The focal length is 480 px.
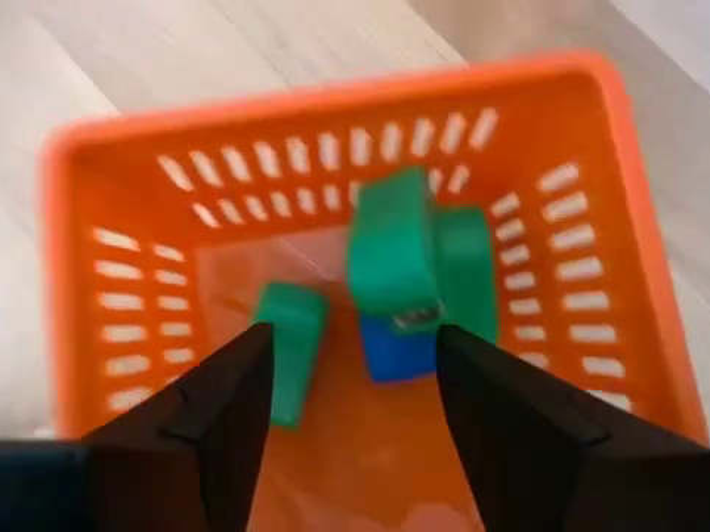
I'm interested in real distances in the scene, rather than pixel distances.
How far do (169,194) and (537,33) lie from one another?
0.125 metres

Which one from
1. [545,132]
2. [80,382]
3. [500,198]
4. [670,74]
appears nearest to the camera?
[80,382]

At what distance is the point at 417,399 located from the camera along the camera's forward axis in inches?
5.49

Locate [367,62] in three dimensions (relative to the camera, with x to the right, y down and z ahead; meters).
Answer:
(0.004, -0.064, 0.152)

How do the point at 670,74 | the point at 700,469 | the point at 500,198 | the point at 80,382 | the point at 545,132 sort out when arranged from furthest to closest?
the point at 670,74 → the point at 500,198 → the point at 545,132 → the point at 80,382 → the point at 700,469

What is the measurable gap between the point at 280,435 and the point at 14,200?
11.0 centimetres

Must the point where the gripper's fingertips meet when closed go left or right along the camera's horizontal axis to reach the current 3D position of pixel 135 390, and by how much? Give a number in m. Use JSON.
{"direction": "left", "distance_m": 0.051}

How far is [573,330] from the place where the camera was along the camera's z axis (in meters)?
0.118

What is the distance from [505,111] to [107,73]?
12.3 cm

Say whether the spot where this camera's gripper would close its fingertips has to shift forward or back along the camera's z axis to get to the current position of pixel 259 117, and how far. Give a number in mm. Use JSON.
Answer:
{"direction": "back", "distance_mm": 19}

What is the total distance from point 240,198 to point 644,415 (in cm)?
9.8

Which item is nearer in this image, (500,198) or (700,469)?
(700,469)

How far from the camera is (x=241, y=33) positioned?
0.151m

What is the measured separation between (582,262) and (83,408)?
10.7cm

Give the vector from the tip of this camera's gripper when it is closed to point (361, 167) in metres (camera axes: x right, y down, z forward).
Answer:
(0.000, -0.041, 0.003)

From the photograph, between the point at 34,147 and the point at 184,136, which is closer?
the point at 184,136

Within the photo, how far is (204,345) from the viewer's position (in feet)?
0.452

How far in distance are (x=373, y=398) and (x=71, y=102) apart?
0.132 meters

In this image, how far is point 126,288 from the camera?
10.5 centimetres

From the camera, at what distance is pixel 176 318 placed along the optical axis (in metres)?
0.126

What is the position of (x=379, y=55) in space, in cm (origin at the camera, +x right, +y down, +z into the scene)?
(0.7, -6.7, 15.2)

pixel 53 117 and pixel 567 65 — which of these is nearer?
pixel 567 65

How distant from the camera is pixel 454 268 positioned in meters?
0.121

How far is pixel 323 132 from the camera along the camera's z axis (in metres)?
0.098

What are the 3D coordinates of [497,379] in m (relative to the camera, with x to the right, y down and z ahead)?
(0.023, 0.018, 0.079)

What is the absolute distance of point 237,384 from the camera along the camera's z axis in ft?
0.238

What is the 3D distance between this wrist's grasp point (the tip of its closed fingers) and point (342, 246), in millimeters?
42
